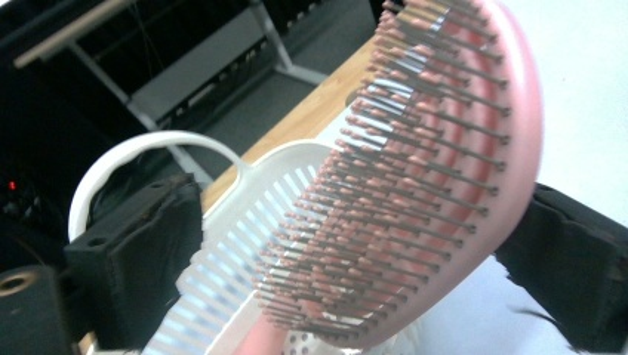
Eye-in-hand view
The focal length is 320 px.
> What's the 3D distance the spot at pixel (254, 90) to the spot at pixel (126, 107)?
68.7 cm
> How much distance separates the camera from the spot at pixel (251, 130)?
159.2 cm
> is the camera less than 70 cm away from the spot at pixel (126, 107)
No
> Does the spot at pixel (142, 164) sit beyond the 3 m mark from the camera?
No
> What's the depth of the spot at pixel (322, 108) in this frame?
40.9 cm
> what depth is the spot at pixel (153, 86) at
144.6 cm
